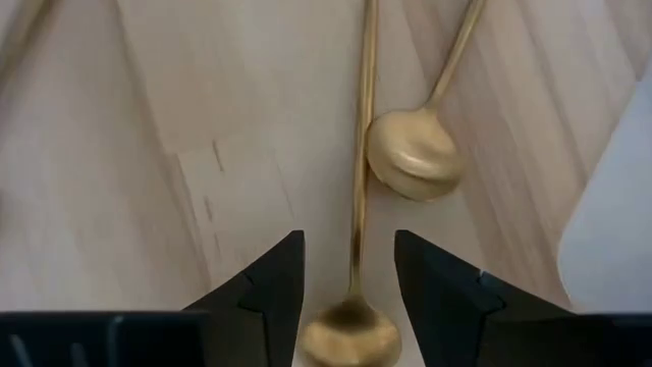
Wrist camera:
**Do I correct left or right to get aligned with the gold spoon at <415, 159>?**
Right

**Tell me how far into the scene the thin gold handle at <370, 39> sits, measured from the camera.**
0.138 meters

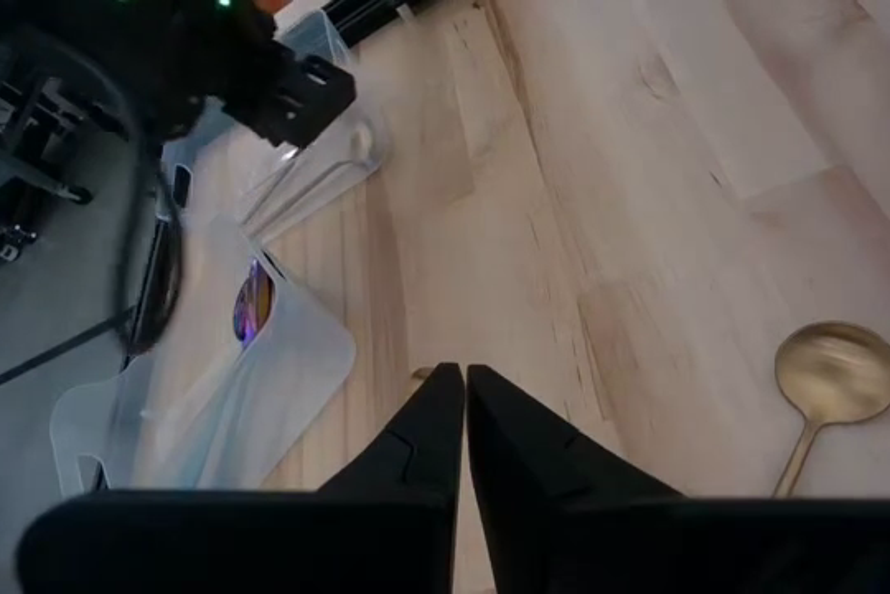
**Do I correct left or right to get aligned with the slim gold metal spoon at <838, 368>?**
Right

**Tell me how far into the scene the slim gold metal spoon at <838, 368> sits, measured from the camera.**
0.206 meters

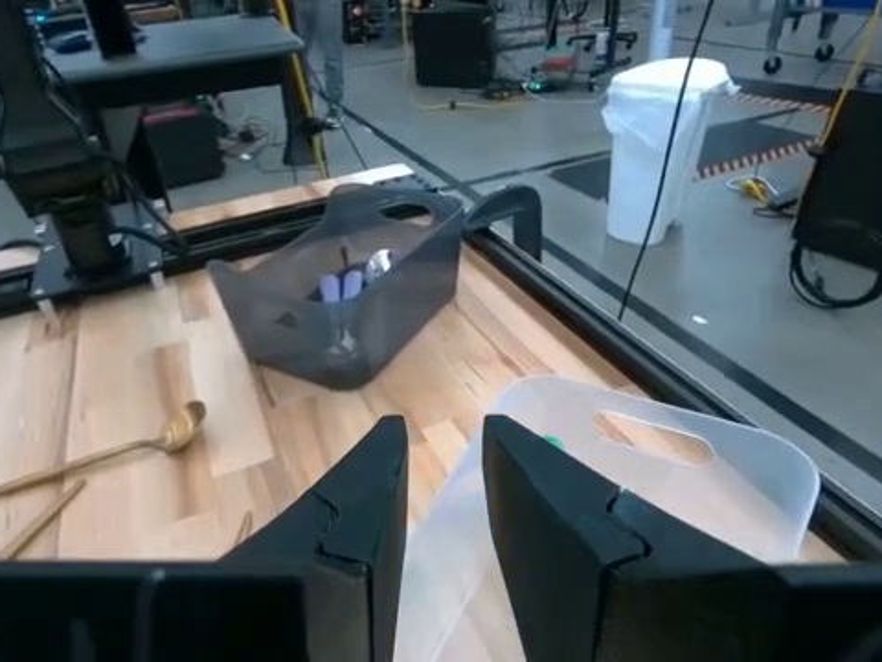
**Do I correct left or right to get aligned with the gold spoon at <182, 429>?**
Left

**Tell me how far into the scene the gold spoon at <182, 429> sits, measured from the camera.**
0.408 meters

